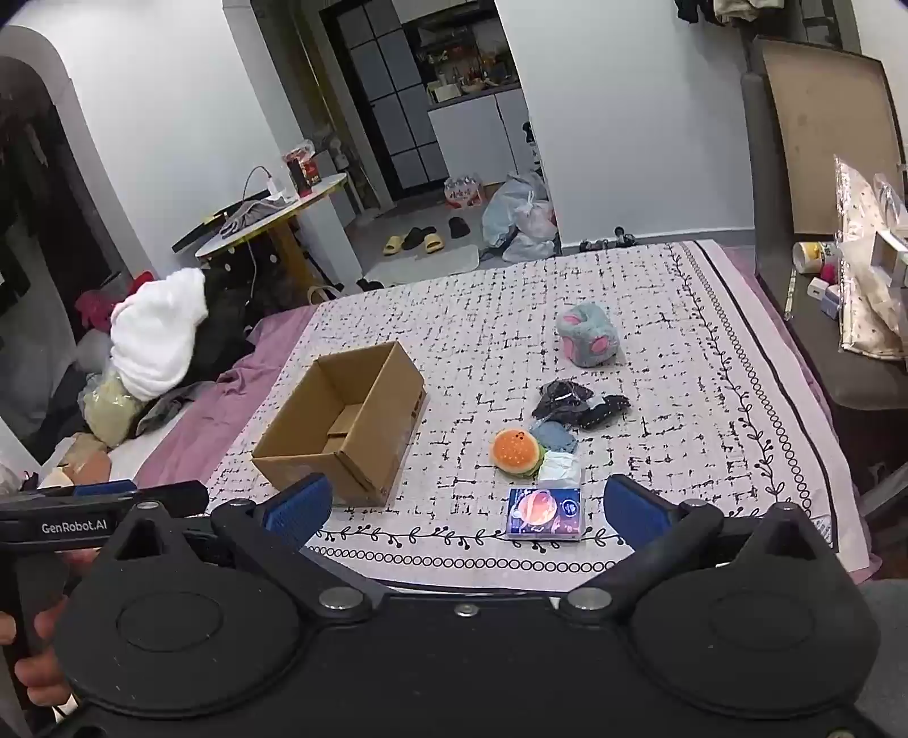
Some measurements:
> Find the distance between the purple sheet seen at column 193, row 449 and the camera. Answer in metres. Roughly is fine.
0.69
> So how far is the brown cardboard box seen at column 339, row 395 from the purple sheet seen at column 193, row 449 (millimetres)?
360
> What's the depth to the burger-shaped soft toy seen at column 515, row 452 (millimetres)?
436
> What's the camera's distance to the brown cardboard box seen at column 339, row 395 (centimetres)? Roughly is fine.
63
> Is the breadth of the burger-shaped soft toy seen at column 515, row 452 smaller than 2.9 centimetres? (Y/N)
N.
